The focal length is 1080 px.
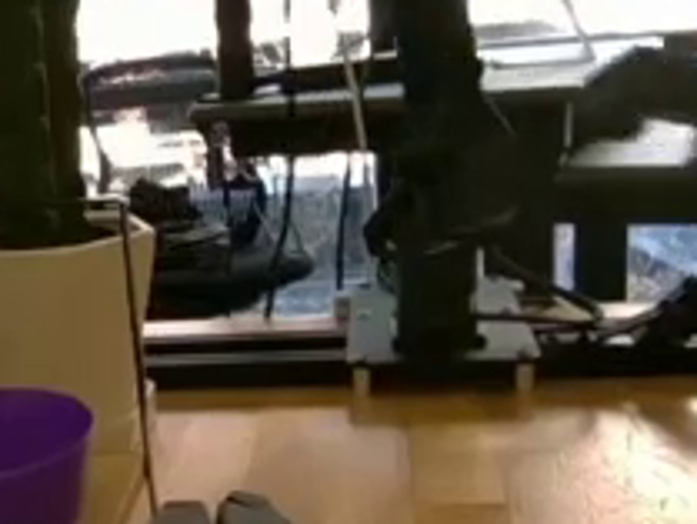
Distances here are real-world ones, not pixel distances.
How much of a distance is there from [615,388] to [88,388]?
0.36 m

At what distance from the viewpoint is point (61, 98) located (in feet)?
2.04

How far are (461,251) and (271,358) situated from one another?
0.15 meters

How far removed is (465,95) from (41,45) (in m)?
0.28

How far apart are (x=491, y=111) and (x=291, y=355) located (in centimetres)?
21.7

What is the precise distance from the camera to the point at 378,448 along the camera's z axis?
26.44 inches

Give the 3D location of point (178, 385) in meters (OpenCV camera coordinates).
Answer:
(-0.126, 0.091, 0.790)

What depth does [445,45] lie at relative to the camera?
73.9 centimetres

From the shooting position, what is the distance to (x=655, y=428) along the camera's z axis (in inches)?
27.31

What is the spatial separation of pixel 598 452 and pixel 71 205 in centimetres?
34.0

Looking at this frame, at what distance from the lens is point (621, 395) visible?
0.75 m

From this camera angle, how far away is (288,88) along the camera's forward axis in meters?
1.42

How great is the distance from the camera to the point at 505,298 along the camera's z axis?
0.83 meters

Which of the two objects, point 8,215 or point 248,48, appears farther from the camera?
point 248,48

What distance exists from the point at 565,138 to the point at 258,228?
1578mm

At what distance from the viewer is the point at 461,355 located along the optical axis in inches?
30.41

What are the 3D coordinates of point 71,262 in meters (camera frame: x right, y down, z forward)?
(-0.159, -0.001, 0.606)

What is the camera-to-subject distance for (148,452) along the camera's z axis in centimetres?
61.4

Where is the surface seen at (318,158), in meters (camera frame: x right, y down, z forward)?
(-0.043, -0.125, 1.366)
